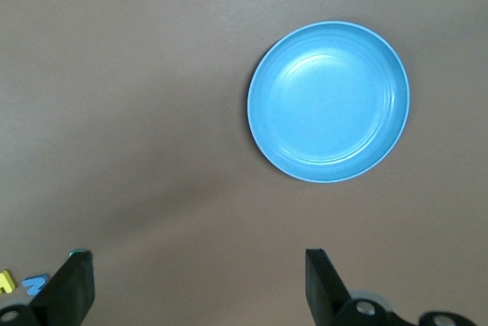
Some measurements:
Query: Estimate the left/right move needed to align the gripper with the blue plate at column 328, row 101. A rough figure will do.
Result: Right by 15 centimetres.
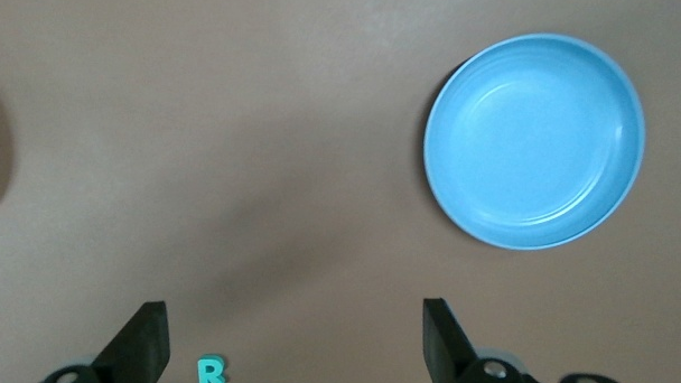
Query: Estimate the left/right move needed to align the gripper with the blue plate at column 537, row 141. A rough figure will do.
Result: Right by 22 centimetres.
